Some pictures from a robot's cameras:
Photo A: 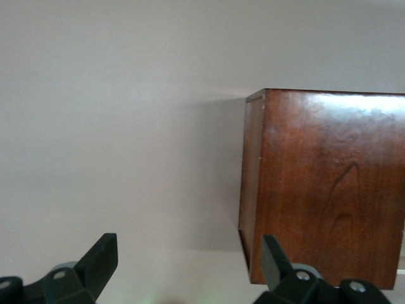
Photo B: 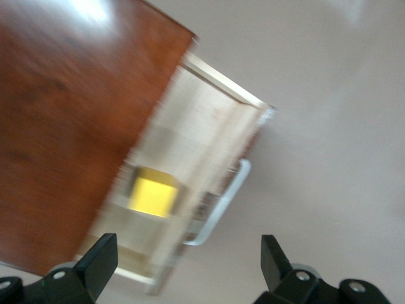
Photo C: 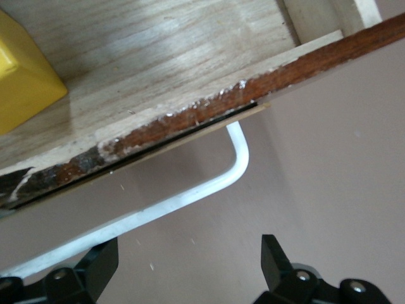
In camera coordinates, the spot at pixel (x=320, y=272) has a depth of 297 mm.
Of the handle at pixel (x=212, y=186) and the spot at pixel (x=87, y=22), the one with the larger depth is the spot at pixel (x=87, y=22).
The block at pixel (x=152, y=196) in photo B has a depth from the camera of 356 mm.
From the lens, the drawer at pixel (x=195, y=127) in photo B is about 401 mm away.
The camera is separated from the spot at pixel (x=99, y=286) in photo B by 129 mm.
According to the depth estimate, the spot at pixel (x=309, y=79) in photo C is 295 mm from the camera.
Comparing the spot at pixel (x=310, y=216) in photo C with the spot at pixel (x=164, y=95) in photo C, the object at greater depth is the spot at pixel (x=310, y=216) in photo C.
